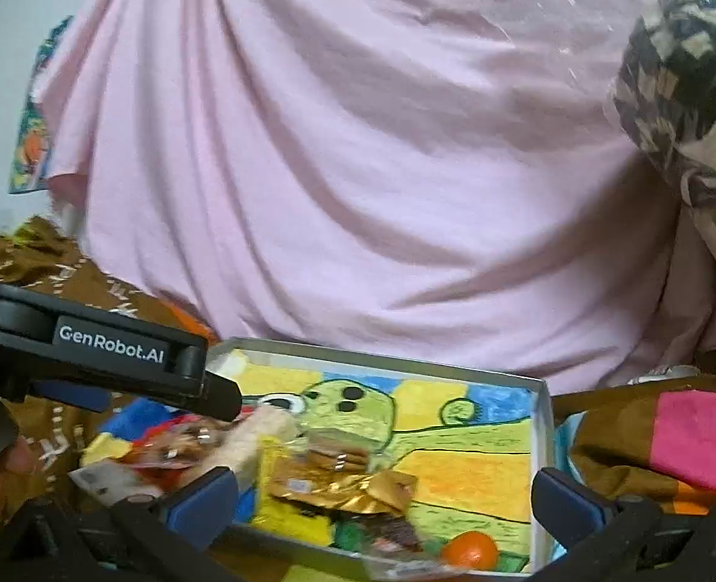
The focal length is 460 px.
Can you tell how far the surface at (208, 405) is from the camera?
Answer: about 18.0 centimeters
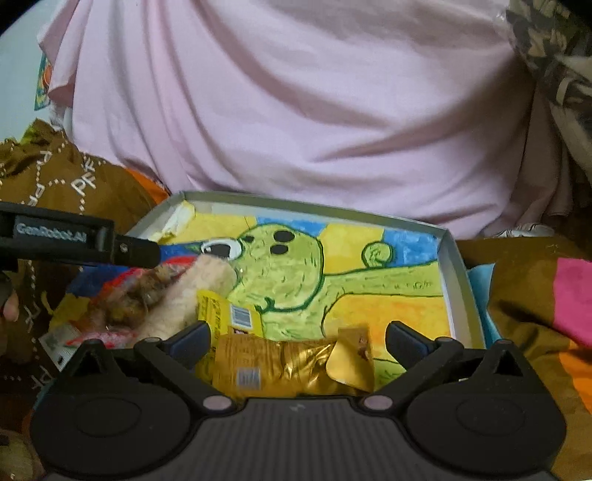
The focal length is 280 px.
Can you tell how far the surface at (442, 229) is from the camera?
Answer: about 28.8 centimeters
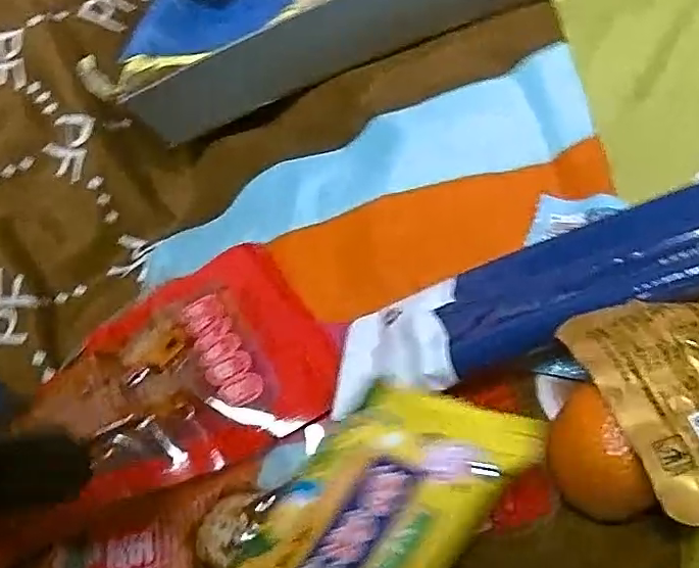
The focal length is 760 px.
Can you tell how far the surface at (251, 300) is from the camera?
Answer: about 25.7 centimeters
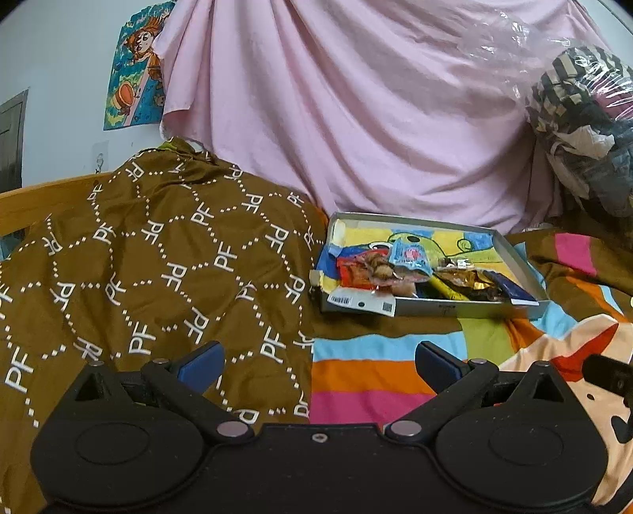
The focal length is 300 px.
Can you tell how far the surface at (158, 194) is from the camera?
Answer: about 35.0 centimeters
